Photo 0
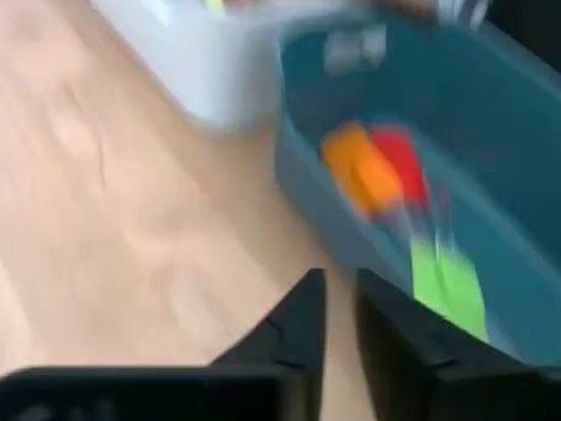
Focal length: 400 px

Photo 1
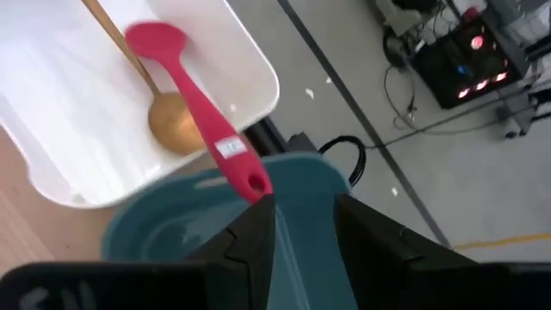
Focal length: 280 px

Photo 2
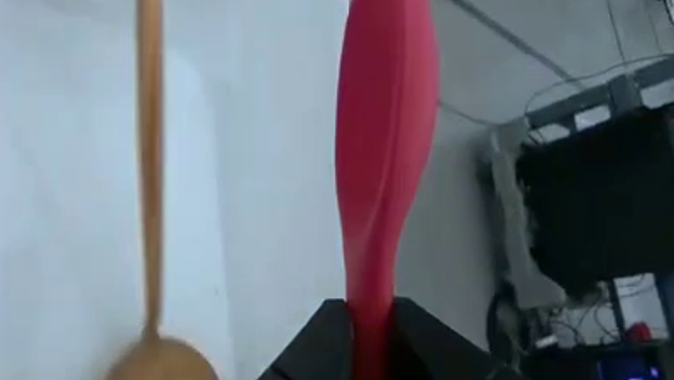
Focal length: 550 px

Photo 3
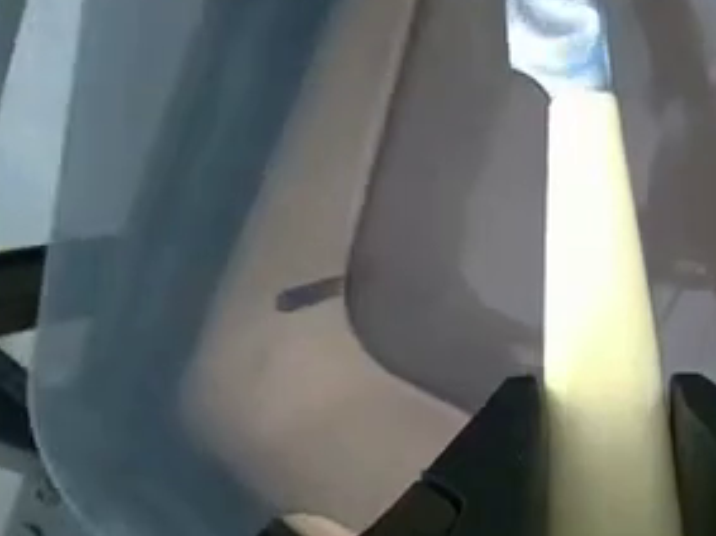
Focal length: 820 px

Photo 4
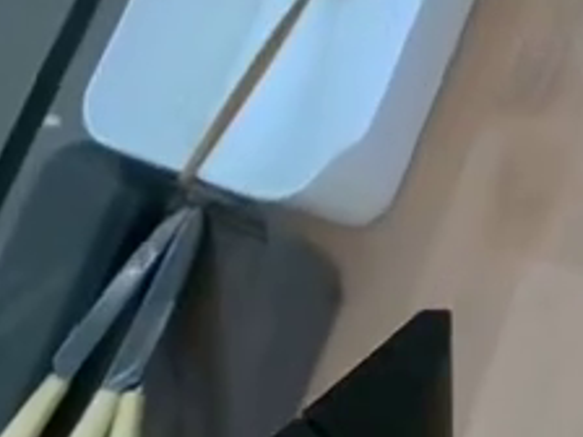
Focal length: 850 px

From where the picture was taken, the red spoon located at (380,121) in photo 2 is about 4 in away.
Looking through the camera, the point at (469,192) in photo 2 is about 84 in away.
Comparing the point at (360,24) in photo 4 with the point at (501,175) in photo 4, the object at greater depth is the point at (360,24) in photo 4.
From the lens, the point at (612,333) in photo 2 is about 83 in away.
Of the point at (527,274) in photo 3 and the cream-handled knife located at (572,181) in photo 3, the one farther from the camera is the point at (527,274) in photo 3.
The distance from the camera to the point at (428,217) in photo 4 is 16 in.
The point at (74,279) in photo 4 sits 17 in from the camera.
